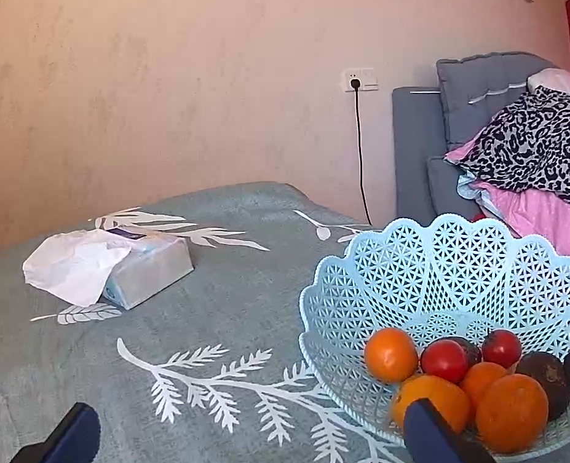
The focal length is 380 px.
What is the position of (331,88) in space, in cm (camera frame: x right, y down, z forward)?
(17.8, -54.1, 134.6)

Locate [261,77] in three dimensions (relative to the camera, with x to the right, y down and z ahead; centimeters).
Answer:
(-7.0, -52.1, 120.1)

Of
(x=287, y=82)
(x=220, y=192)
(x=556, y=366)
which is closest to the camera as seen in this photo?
(x=556, y=366)

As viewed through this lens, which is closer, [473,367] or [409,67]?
[473,367]

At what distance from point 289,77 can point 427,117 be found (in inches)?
24.28

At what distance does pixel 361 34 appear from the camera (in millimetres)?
1346

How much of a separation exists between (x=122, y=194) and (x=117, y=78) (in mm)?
358

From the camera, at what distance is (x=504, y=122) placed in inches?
52.19

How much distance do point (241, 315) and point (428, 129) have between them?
142.0 cm

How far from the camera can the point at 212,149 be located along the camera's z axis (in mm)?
1183

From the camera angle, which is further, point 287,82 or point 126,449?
point 287,82

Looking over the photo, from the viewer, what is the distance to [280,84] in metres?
1.242

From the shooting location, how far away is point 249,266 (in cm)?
39.9

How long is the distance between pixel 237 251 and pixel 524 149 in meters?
1.310

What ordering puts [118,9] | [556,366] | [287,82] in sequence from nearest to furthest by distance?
[556,366] → [118,9] → [287,82]

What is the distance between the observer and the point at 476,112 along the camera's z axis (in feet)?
4.577

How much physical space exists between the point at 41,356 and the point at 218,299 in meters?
0.177

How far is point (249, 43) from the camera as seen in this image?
1.149 m

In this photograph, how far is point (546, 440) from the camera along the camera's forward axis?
136 millimetres

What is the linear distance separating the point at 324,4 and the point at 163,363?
4.557 ft

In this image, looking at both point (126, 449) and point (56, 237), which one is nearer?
point (126, 449)

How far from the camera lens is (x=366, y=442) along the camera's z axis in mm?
191

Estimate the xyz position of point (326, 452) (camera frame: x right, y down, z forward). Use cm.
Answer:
(2.6, 12.3, 18.7)
